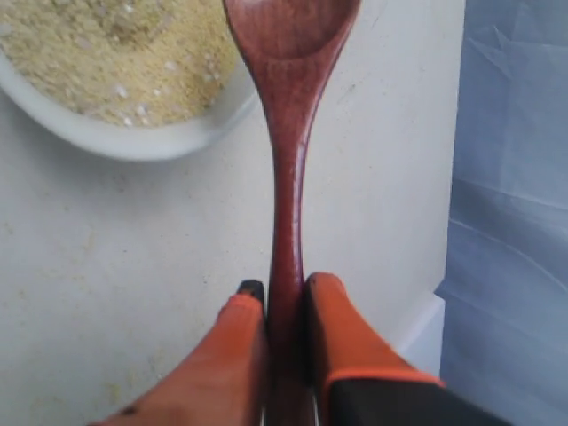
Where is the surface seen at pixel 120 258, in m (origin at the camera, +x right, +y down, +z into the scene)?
(-0.089, 0.035, 0.240)

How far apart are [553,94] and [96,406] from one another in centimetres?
57.9

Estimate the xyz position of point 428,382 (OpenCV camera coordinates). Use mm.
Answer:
(23, 30, 70)

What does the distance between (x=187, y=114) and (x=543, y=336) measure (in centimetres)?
83.2

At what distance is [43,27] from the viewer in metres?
0.130

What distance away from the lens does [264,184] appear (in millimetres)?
308

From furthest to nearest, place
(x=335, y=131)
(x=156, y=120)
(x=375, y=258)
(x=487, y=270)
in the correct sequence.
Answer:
(x=487, y=270) → (x=375, y=258) → (x=335, y=131) → (x=156, y=120)

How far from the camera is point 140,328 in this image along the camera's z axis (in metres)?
0.270

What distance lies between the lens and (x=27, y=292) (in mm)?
208

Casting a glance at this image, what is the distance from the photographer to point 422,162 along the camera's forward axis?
0.496m

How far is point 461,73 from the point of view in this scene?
1.999 feet

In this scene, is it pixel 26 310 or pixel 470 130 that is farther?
pixel 470 130

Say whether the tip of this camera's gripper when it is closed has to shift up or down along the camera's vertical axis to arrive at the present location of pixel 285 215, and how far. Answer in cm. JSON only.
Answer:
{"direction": "up", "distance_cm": 2.8}

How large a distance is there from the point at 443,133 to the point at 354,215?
170mm

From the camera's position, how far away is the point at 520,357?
849 millimetres

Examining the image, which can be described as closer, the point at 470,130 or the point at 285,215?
the point at 285,215

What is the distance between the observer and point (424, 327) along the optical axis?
699mm

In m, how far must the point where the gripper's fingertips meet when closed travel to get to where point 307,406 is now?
0.022

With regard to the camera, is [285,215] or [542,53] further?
[542,53]

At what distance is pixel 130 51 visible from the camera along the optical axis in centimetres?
16.2

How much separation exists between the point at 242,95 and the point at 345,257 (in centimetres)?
27.9

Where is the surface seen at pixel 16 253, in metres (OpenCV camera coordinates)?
(-0.119, 0.026, 0.198)

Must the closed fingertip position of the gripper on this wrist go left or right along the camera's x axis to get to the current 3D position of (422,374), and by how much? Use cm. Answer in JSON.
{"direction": "right", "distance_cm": 2.2}

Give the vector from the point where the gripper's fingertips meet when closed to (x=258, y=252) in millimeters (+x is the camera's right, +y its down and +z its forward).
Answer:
(-20, 10, 211)

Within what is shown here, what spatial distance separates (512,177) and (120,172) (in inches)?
23.29

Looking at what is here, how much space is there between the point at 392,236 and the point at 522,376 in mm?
590

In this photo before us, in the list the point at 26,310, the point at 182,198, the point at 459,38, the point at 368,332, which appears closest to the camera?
the point at 368,332
